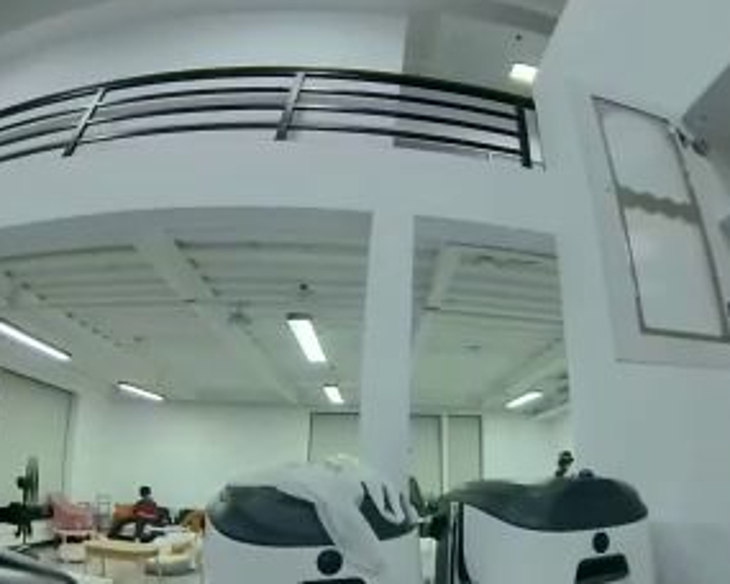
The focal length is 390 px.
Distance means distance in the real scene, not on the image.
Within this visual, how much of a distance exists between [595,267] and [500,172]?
854 mm

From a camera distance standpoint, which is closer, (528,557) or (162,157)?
(528,557)

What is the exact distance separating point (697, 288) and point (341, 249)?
238.7 cm

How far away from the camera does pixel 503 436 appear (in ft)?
20.063

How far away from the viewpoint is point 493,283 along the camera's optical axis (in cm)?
294.0

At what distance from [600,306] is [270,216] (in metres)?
1.658

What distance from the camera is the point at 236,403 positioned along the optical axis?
6.603 metres

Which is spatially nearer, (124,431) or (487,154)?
(487,154)

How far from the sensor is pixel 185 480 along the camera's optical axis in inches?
240.19

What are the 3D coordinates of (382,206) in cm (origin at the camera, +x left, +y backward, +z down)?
(-8.4, -200.7, -43.2)

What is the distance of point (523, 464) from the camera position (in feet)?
19.367

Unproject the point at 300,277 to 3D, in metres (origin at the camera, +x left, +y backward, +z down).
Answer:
(0.504, -3.170, -0.116)

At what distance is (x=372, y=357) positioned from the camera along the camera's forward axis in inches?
66.46

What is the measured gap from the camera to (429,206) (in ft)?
6.587

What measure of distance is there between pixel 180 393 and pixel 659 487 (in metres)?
6.949

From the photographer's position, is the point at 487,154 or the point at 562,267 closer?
the point at 562,267

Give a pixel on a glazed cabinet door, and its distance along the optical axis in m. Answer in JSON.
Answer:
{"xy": [667, 221], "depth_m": 0.600}

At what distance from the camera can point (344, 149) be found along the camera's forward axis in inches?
85.01
